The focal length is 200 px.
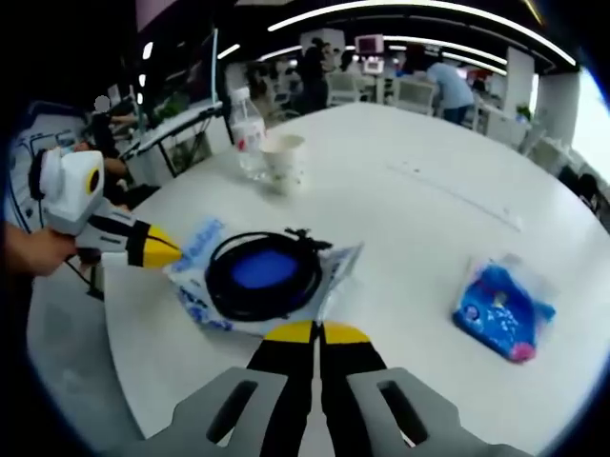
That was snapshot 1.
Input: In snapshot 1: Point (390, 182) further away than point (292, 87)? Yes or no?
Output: No.
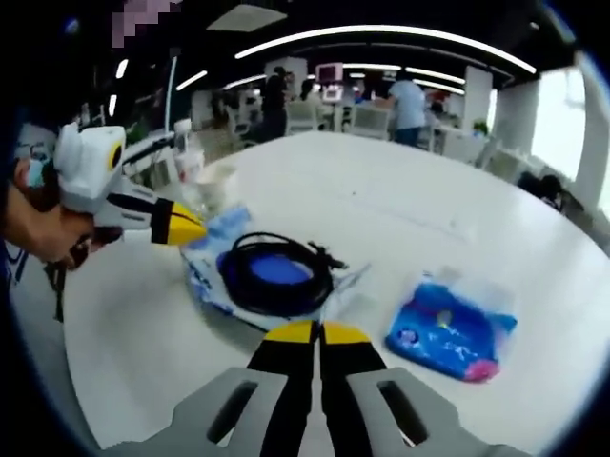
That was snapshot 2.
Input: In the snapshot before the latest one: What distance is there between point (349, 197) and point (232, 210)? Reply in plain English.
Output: The actual distance between point (349, 197) and point (232, 210) is close to 187mm.
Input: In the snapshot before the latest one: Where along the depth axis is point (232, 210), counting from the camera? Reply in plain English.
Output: Relative to the camera, point (232, 210) sits at a depth of 309mm.
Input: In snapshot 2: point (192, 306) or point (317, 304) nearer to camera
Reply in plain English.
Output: Of point (192, 306) and point (317, 304), the lower depth value goes to point (317, 304).
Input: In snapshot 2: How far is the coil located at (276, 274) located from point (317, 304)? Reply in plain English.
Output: The straight-line distance between the coil located at (276, 274) and point (317, 304) is 50mm.
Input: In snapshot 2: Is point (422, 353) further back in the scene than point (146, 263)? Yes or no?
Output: No.
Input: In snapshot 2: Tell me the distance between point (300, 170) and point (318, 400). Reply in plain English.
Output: Between point (300, 170) and point (318, 400), the distance is 467mm.
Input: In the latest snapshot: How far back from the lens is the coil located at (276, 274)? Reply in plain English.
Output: The coil located at (276, 274) has a depth from the camera of 179mm.
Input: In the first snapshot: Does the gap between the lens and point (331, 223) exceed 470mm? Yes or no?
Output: No.
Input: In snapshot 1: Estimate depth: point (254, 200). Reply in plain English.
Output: The camera's distance to point (254, 200) comes out to 321mm.
